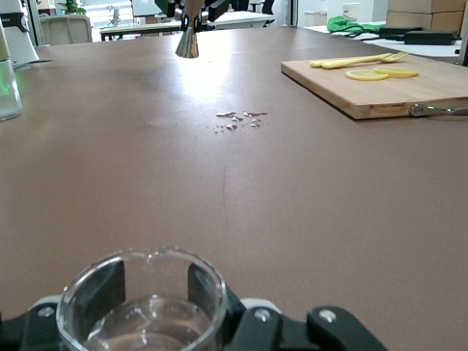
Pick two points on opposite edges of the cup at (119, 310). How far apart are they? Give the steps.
Real size ~ 5.1 cm
Edge pixels: (57, 310), (226, 310)
Apparent size = 226 - 57 = 169 px
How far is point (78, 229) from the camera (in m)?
0.251
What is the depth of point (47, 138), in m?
0.443
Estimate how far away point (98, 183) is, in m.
0.316
